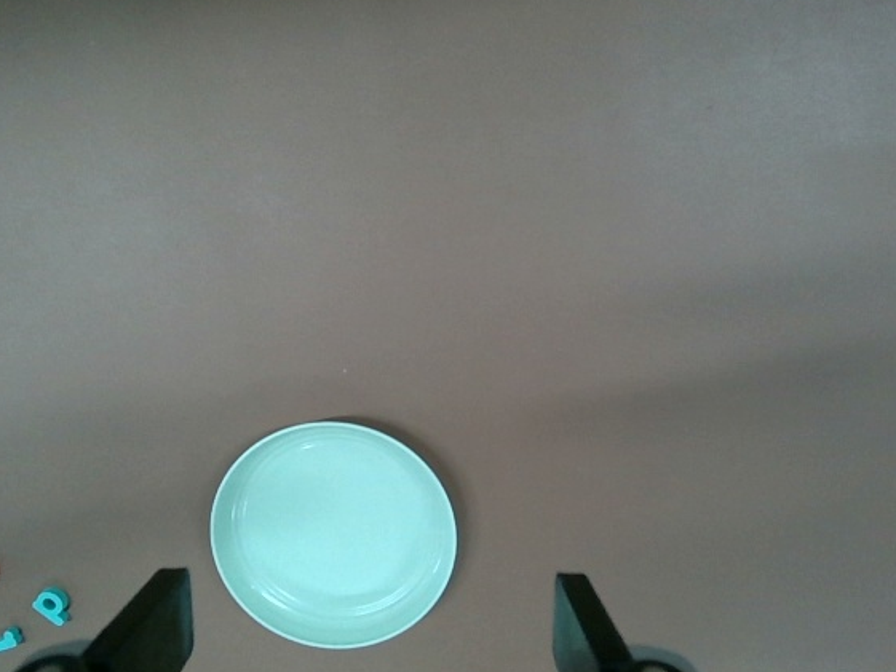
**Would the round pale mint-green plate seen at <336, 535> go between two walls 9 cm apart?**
No.

